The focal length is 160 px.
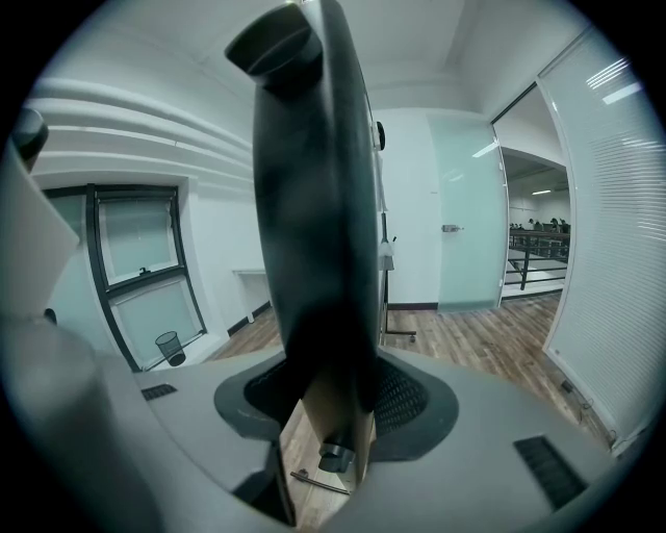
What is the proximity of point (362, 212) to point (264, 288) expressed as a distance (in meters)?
2.525

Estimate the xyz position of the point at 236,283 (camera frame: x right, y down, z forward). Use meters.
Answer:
(-1.239, 0.218, 1.787)

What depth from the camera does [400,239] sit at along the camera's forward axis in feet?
5.639

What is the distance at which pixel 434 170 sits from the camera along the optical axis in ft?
4.660

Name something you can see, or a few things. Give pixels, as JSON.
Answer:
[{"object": "whiteboard", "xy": [381, 191]}, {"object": "wood floor", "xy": [490, 355]}]

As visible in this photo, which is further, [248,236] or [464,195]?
[248,236]

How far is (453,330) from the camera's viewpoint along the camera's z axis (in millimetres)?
1344

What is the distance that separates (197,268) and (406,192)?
236.6 centimetres

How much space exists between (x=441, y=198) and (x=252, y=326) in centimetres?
276.7

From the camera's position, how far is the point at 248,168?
1760 millimetres

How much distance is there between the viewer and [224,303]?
158.4 cm

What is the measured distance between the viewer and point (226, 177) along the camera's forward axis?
1.557 meters

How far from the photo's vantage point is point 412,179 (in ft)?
4.994

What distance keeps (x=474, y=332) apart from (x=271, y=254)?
1.975 meters

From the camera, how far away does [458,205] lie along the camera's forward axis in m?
1.426

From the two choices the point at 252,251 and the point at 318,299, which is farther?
the point at 252,251

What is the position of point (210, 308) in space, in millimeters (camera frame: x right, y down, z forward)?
(-1324, 450, 1389)

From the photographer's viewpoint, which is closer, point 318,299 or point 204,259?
point 318,299
